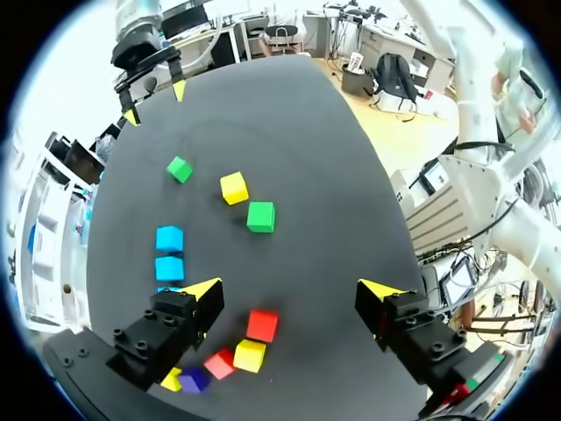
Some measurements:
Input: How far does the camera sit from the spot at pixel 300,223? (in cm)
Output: about 24.6 cm
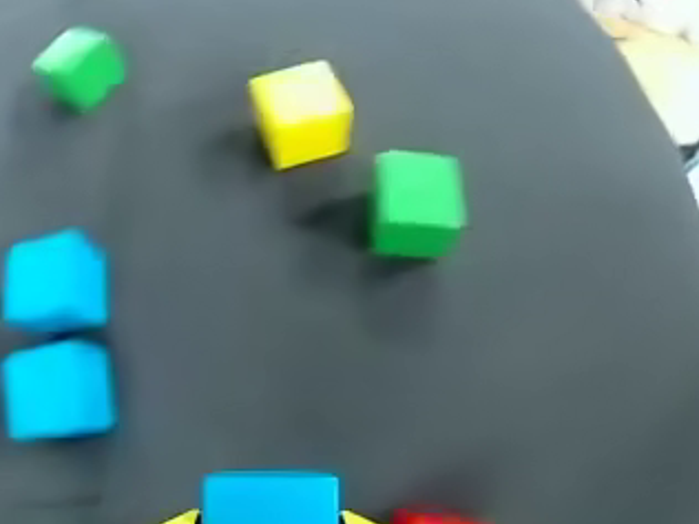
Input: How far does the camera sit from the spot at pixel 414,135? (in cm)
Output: about 21.5 cm
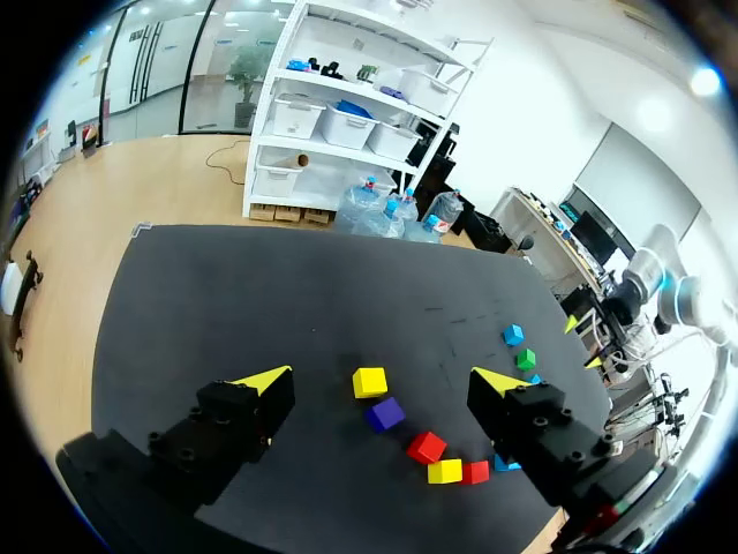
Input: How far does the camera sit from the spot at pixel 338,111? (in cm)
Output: about 112.0 cm
